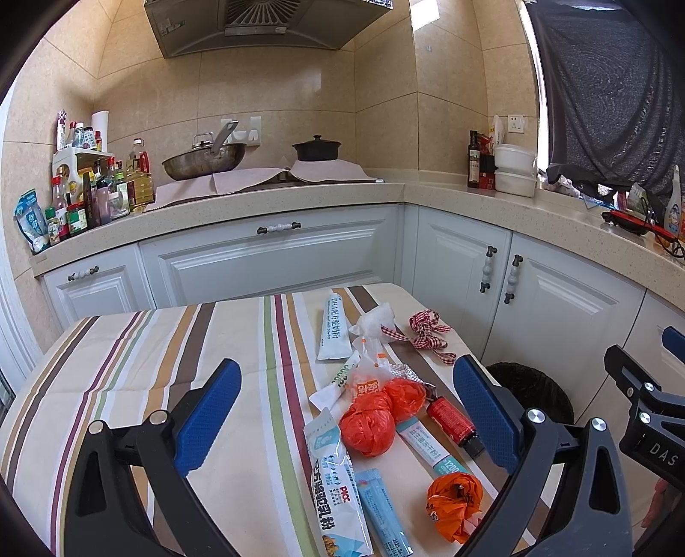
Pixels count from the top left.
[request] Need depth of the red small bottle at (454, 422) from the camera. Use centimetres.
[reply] 20.3 cm
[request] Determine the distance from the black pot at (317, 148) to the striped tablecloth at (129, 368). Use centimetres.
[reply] 91.0 cm
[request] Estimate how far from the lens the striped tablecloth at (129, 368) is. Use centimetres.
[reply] 27.3 cm
